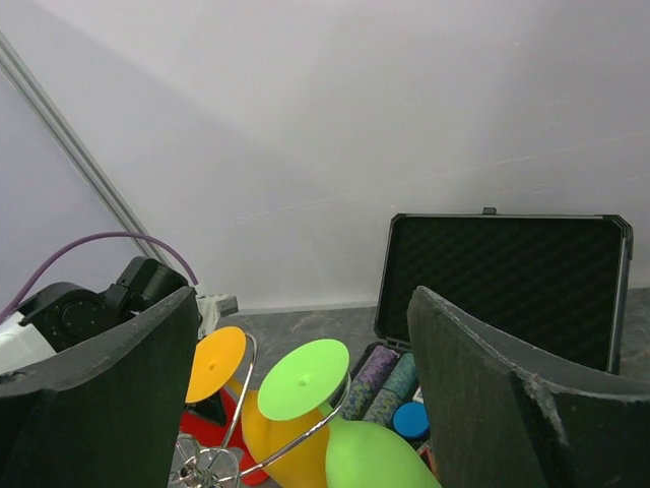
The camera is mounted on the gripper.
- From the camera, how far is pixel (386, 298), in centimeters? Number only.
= 72.9
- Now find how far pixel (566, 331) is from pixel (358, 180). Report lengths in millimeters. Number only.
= 380
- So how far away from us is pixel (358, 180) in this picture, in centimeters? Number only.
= 74.9
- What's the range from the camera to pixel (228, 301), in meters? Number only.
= 0.602
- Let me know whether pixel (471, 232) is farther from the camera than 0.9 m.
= no
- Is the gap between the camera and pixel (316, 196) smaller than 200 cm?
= yes
